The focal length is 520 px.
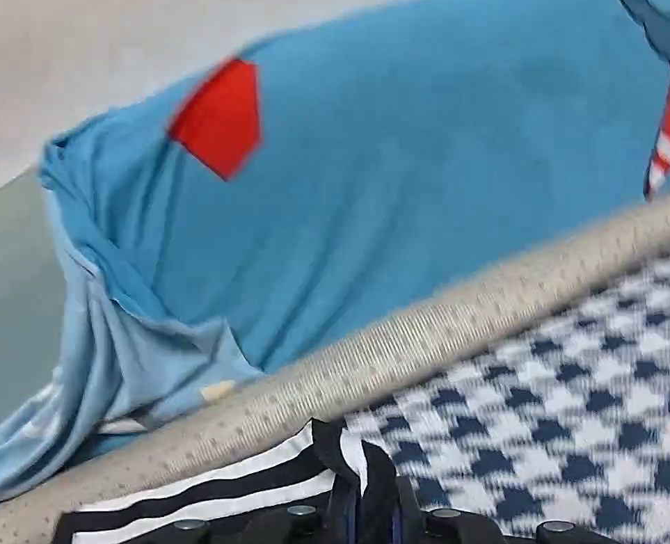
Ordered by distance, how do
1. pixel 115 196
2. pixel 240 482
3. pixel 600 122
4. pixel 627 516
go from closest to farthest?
pixel 627 516 → pixel 240 482 → pixel 115 196 → pixel 600 122

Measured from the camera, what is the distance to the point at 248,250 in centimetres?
25.2

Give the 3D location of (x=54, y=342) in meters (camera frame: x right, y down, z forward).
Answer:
(-0.147, 0.031, 0.241)

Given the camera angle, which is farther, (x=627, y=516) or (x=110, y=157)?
(x=110, y=157)

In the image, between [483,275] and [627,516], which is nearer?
[627,516]

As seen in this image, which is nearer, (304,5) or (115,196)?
(115,196)

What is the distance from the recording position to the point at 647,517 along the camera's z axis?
0.128m

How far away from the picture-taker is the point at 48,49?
27.8 centimetres

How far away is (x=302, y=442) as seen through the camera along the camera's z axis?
0.683ft

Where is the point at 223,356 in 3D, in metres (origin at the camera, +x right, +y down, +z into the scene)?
(-0.054, 0.040, 0.244)

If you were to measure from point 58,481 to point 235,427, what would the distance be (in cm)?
10.7

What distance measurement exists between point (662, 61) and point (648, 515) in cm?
28.7

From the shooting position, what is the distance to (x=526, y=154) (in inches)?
10.43

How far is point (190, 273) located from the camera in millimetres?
248

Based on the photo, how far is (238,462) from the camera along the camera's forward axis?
215mm

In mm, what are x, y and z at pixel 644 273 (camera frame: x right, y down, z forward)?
(158, -5, 234)

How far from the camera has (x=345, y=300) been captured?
25.8 cm

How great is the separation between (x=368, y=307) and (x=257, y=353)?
6.0cm

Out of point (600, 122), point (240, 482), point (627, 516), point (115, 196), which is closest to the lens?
point (627, 516)

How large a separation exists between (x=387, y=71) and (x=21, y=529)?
30.9 cm

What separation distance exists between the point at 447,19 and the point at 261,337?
200mm

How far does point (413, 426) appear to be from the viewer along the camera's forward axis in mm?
205

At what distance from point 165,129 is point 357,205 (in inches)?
4.08
